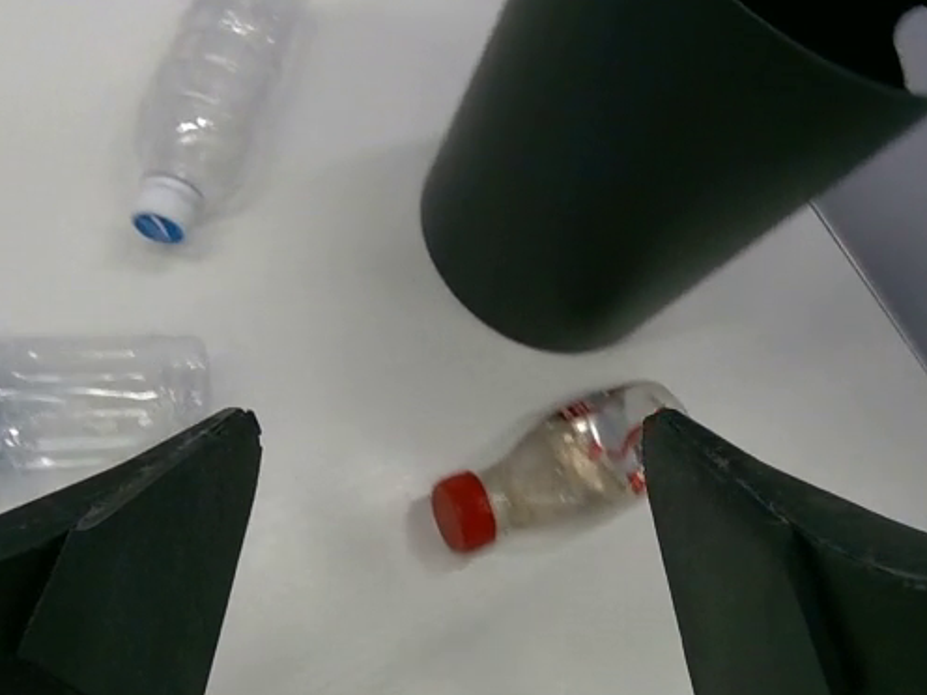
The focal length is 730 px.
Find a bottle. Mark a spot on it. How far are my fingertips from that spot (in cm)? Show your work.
Where the fingertips would meet: at (451, 424), depth: about 14.9 cm
Bottle: at (219, 71), depth: about 39.2 cm
Forward = object depth - fingertip depth = 39.2 - 14.9 = 24.3 cm
Right of the fingertips: about -13.4 cm
Down from the fingertips: about -16.3 cm
Straight-line distance = sqrt(forward^2 + right^2 + down^2) = sqrt(24.3^2 + (-13.4)^2 + (-16.3)^2) = 32.2 cm
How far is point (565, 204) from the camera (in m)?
0.348
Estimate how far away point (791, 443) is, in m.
0.503
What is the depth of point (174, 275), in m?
0.387
